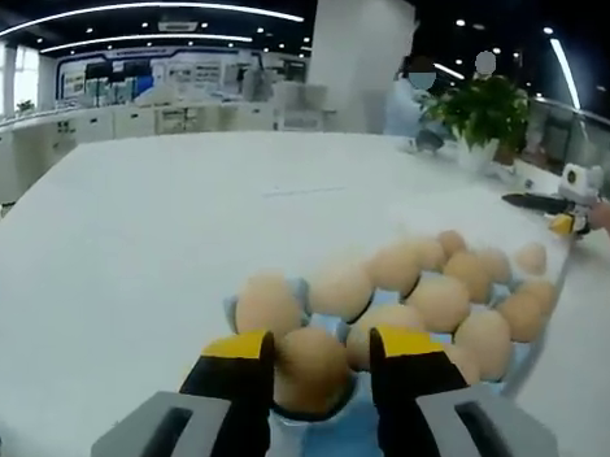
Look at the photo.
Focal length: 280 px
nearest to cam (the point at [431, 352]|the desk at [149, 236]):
the point at [431, 352]
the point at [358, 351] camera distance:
13.7 cm
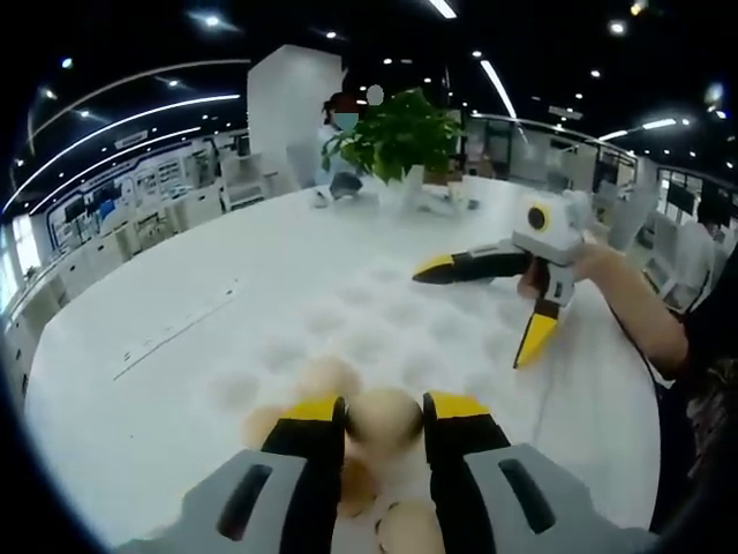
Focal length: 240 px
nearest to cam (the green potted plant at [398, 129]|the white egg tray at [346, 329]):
the white egg tray
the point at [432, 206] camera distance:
64.0 cm
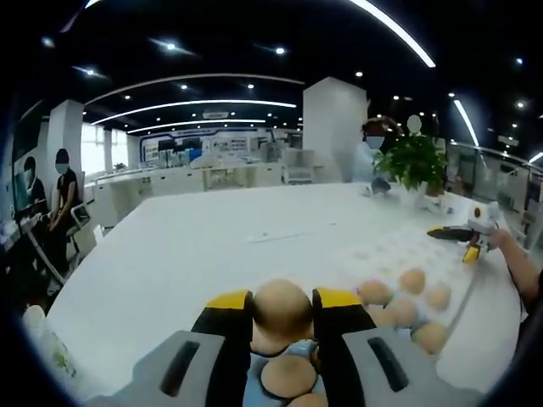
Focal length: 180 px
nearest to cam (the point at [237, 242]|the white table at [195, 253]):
the white table at [195, 253]
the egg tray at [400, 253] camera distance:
27.3 cm
